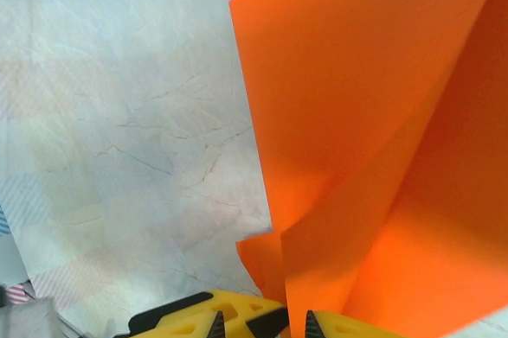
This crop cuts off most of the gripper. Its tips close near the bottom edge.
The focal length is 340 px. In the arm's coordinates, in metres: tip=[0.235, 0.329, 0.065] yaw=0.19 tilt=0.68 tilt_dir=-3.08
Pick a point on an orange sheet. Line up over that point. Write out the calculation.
Orange sheet: at (406, 211)
Going straight down, the gripper lands at: (331, 267)
Gap right in the image ≈ 0.018 m
Gap up in the image ≈ 0.022 m
Image right, in the arm's axes = (cos(yaw), sin(yaw)) = (cos(0.19), sin(0.19)) = (0.982, 0.189)
Image up, in the arm's axes = (-sin(yaw), cos(yaw)) = (-0.189, 0.982)
Move = gap right × image right + gap up × image up = 0.018 × (0.982, 0.189) + 0.022 × (-0.189, 0.982) = (0.014, 0.025) m
Goal = tip + move = (0.235, 0.329) + (0.014, 0.025) = (0.249, 0.354) m
Distance to move = √(0.014² + 0.025²) = 0.029 m
Lined up already (within 0.02 m)? 0.029 ≥ 0.02, so no
